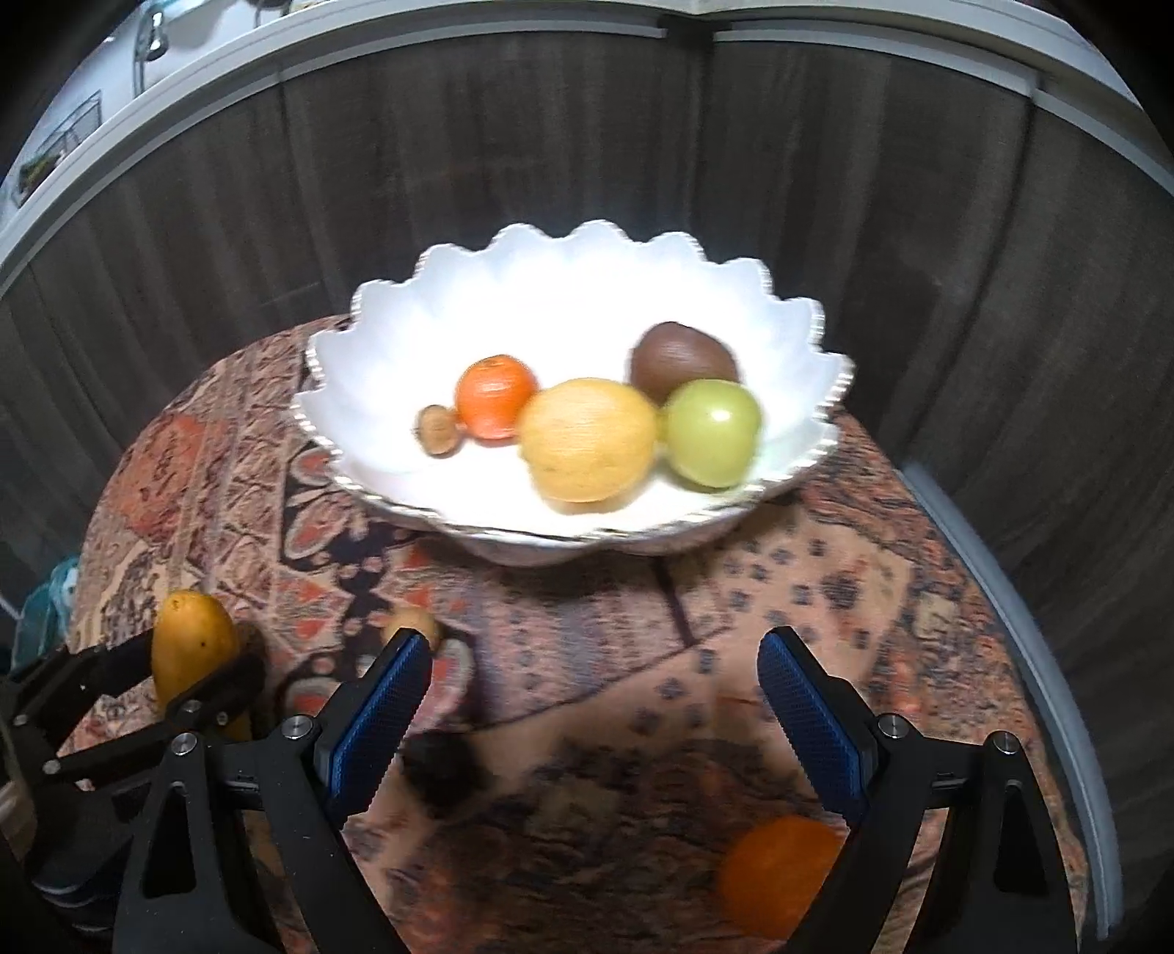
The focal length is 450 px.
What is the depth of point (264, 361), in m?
0.32
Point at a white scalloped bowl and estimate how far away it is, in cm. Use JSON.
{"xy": [569, 306], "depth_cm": 30.6}
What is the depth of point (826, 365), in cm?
19.6
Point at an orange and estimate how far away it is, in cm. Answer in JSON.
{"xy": [495, 389], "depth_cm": 21.7}
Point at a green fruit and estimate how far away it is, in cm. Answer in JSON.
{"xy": [711, 425], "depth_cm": 18.1}
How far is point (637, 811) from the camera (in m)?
0.13
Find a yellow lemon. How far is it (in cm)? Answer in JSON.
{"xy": [585, 432], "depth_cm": 17.6}
